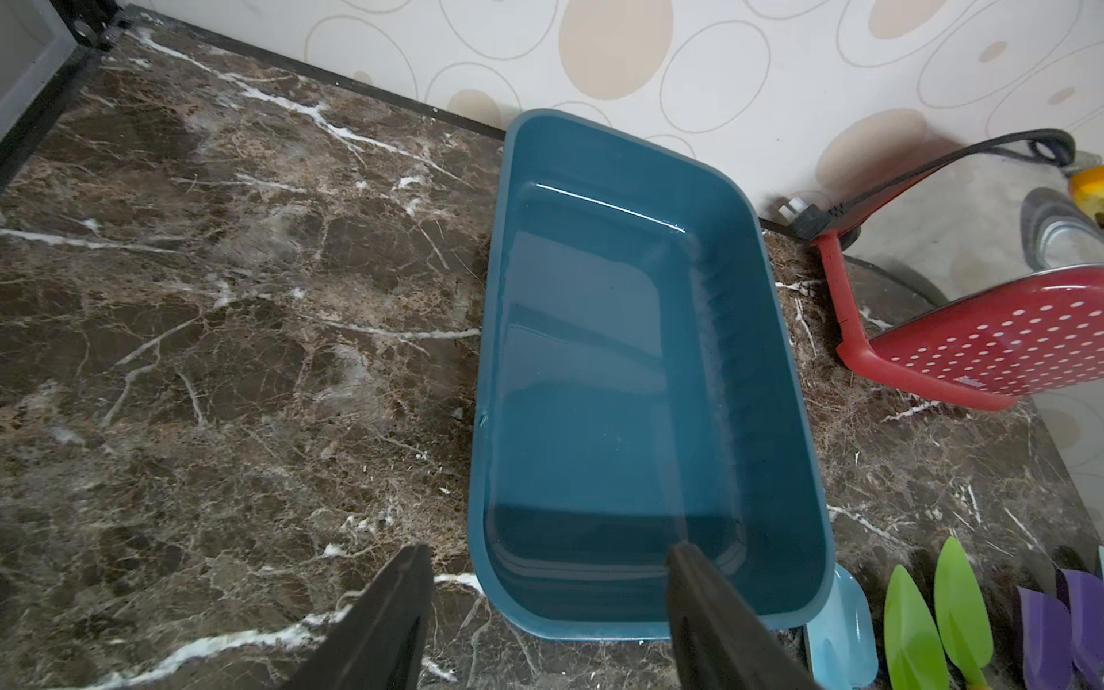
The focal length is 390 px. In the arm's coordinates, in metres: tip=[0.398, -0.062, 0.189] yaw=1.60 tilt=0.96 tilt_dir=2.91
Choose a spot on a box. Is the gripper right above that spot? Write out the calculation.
Box: pixel (598, 389)
Where the gripper would land: (473, 553)
Gap right in the image ~ 0.106 m
Gap up in the image ~ 0.111 m
Image right, in the arm's axes = (cos(yaw), sin(yaw)) = (cos(1.60), sin(1.60)) = (-0.029, 1.000)
Image up, in the arm's axes = (-sin(yaw), cos(yaw)) = (-1.000, -0.029)
Move = gap right * image right + gap up * image up = 0.106 * (-0.029, 1.000) + 0.111 * (-1.000, -0.029) = (-0.114, 0.103) m
New position = tip + move = (0.398, -0.062) + (-0.114, 0.103) = (0.284, 0.041) m
Length of the move = sqrt((-0.114)**2 + 0.103**2) = 0.154 m
Lined up (within 0.02 m)? 0.154 >= 0.02, so no
